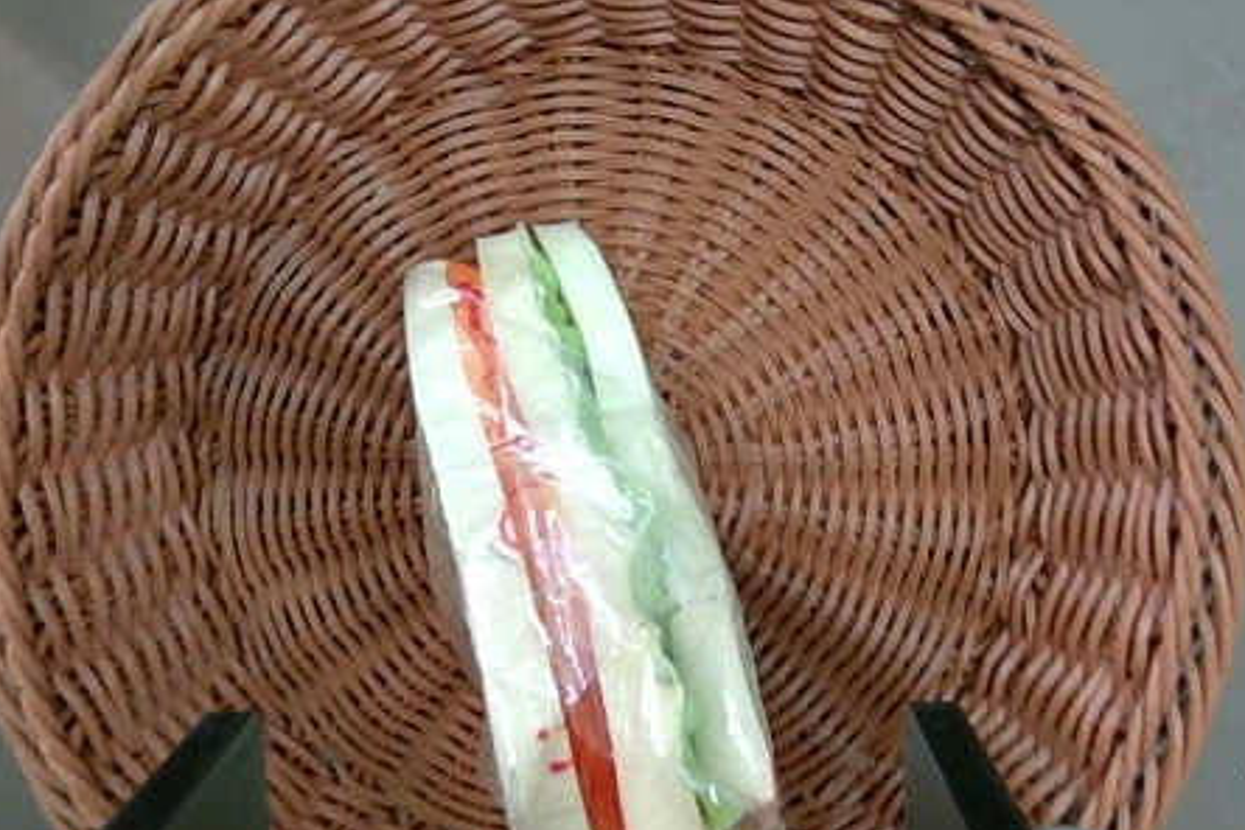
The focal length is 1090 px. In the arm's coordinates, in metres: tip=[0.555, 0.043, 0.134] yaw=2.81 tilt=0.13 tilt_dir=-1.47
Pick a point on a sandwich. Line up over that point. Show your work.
Sandwich: at (581, 573)
Spot straight below the gripper: (600, 606)
Offset right in the picture ≈ -0.004 m
Offset up in the picture ≈ 0.004 m
Picture right, in the arm's axes = (cos(yaw), sin(yaw)) = (cos(2.81), sin(2.81)) = (-0.946, 0.326)
Picture up, in the arm's axes = (-sin(yaw), cos(yaw)) = (-0.326, -0.946)
Move = offset right × picture right + offset up × picture up = -0.004 × (-0.946, 0.326) + 0.004 × (-0.326, -0.946) = (0.002, -0.005) m
New position = tip + move = (0.555, 0.043) + (0.002, -0.005) = (0.557, 0.038) m
Length of the move = √(0.002² + (-0.005)²) = 0.005 m
Lined up before moving (within 0.02 m)? 0.005 < 0.02, so yes
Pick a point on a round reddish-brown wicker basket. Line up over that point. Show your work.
Round reddish-brown wicker basket: at (957, 281)
Spot straight below the gripper: (600, 606)
Offset right in the picture ≈ 0.084 m
Offset up in the picture ≈ 0.057 m
Picture right, in the arm's axes = (cos(yaw), sin(yaw)) = (cos(2.81), sin(2.81)) = (-0.946, 0.326)
Picture up, in the arm's axes = (-sin(yaw), cos(yaw)) = (-0.326, -0.946)
Move = offset right × picture right + offset up × picture up = 0.084 × (-0.946, 0.326) + 0.057 × (-0.326, -0.946) = (-0.098, -0.027) m
New position = tip + move = (0.555, 0.043) + (-0.098, -0.027) = (0.457, 0.016) m
Length of the move = √((-0.098)² + (-0.027)²) = 0.102 m
Lined up before moving (within 0.02 m)? 0.102 ≥ 0.02, so no
